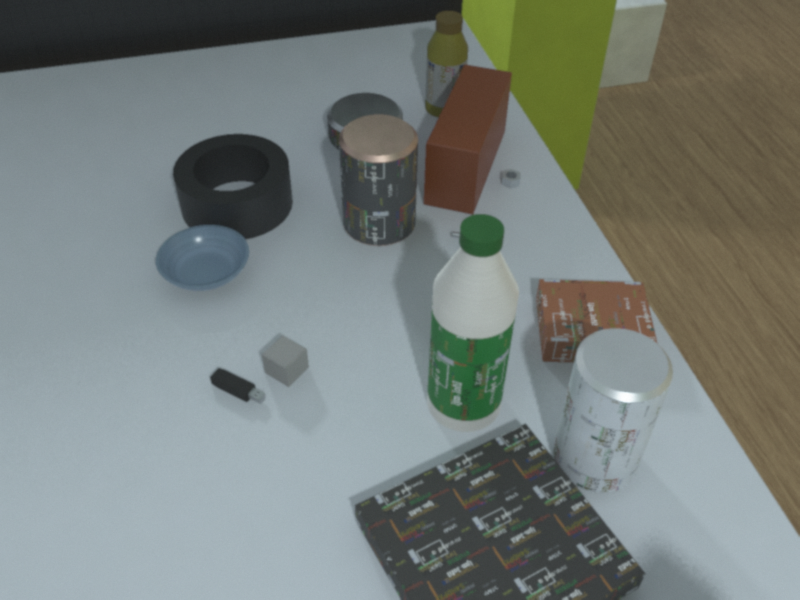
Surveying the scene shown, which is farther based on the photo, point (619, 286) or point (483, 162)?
point (483, 162)

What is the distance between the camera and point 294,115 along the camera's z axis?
1.00m

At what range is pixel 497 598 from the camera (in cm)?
56.1

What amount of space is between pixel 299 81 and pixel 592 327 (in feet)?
1.72

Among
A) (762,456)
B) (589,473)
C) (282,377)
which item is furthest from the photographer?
(762,456)

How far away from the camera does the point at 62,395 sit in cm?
70.5

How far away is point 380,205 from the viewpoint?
0.80 metres

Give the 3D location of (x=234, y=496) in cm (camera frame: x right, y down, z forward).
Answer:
(-12.6, 14.9, 64.0)

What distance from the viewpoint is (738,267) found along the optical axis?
6.486 ft

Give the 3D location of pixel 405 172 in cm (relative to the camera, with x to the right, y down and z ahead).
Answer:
(0.5, -11.8, 78.0)

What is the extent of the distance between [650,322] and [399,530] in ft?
0.97

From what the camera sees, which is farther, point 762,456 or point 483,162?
point 762,456

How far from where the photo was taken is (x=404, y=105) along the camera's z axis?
1.01 meters

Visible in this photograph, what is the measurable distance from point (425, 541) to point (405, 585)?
1.39 inches

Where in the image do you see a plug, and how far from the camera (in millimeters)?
[236,386], 699 millimeters

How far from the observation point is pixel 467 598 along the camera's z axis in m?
0.56

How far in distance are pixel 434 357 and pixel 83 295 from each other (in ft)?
1.17

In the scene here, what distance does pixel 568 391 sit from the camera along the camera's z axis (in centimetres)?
60.8

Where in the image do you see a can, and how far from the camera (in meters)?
[611,408], 0.568 meters
